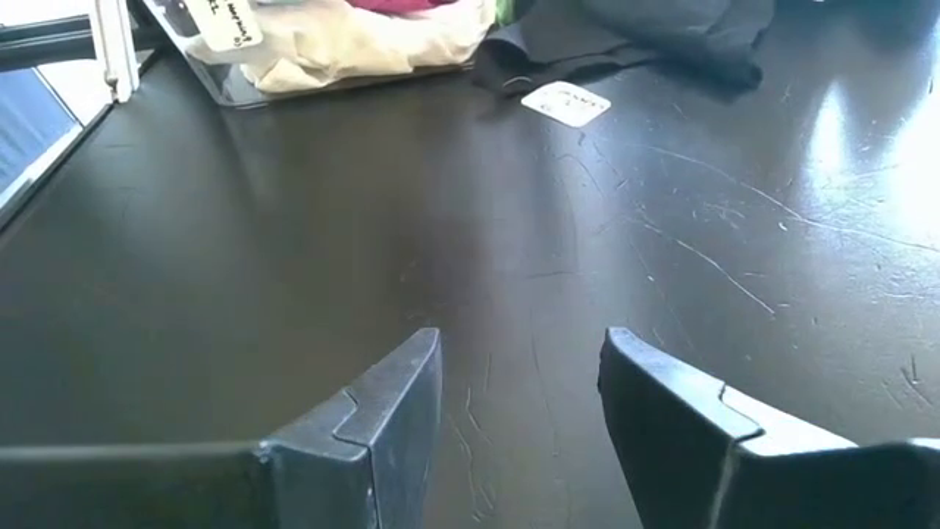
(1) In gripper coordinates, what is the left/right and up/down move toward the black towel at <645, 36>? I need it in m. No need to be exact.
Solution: right 0.11; up 0.09
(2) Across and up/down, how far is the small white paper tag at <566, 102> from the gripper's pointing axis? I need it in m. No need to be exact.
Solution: right 0.05; up 0.05
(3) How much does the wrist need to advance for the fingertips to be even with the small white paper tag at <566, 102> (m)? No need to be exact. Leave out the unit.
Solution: 0.23
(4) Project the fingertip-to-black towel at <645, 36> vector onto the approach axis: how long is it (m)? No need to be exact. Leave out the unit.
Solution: 0.27
